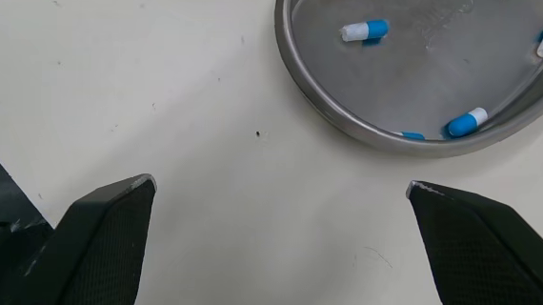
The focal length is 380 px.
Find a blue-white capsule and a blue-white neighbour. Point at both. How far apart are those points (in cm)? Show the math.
Blue-white capsule: pixel (466, 124), depth ≈ 15.7 cm
Blue-white neighbour: pixel (372, 29), depth ≈ 16.8 cm
Offset across the image ≈ 5.7 cm
Depth offset = 16.8 - 15.7 = 1.1 cm
Total distance = √(offset across the image² + depth offset²) = √(5.7² + 1.1²) = 5.8 cm
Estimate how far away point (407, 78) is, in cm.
16.9
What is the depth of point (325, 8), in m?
0.172
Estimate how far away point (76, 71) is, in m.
0.164
